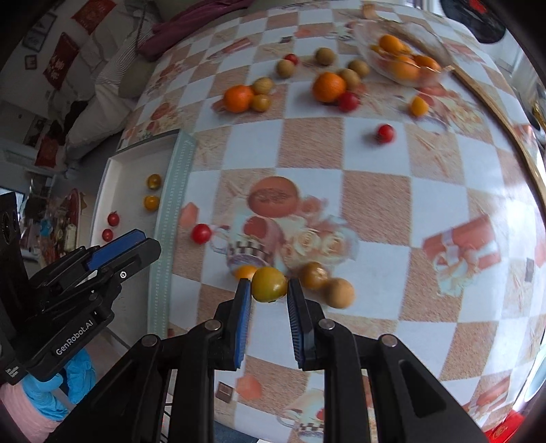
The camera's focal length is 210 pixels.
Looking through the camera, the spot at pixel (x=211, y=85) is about 27 centimetres away.
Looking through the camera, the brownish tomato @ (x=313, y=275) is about 16 centimetres away.
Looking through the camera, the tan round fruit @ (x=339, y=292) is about 14 centimetres away.
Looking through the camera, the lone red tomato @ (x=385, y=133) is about 15 centimetres away.
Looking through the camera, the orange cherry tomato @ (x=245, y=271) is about 19 centimetres away.
